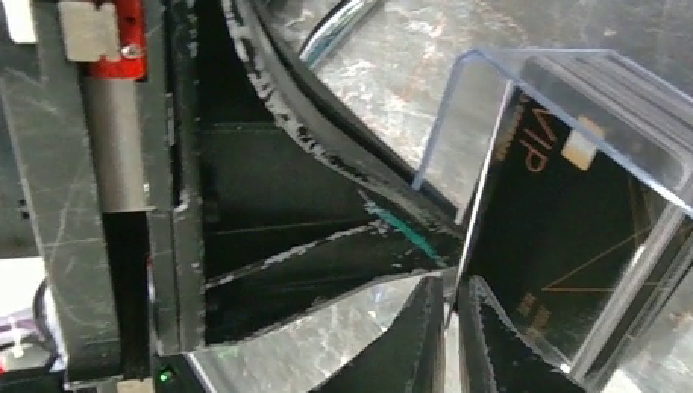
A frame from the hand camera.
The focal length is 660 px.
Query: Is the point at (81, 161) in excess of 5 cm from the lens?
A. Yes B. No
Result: A. Yes
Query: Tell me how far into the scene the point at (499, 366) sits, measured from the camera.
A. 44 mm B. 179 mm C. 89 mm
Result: C. 89 mm
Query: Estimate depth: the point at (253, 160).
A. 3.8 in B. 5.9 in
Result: B. 5.9 in
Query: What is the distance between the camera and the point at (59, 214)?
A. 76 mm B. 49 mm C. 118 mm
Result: C. 118 mm
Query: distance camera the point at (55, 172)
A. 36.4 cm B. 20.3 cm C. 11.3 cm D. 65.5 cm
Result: C. 11.3 cm
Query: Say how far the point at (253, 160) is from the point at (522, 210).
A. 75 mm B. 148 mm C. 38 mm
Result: A. 75 mm
